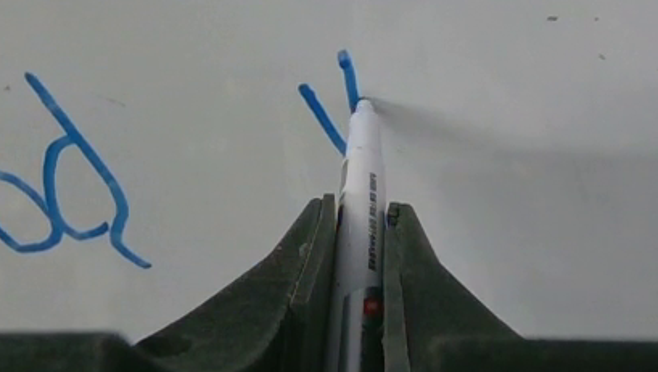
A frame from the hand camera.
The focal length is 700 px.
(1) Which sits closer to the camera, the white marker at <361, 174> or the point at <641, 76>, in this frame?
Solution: The white marker at <361, 174> sits closer.
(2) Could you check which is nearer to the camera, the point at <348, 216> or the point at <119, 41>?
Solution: It looks like the point at <348, 216> is nearer.
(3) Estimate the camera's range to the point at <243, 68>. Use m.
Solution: Depth: 0.186 m.
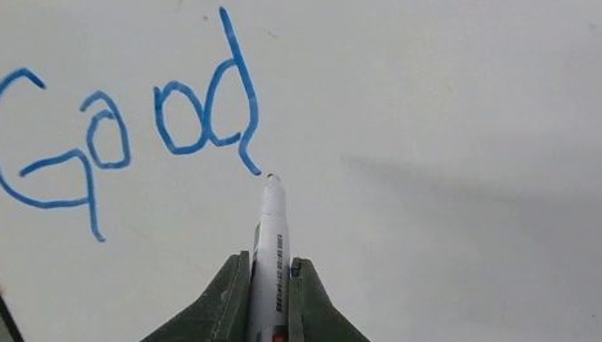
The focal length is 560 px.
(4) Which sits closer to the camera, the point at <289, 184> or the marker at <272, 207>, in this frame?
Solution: The marker at <272, 207> sits closer.
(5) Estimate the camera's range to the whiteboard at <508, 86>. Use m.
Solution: Depth: 0.250 m.
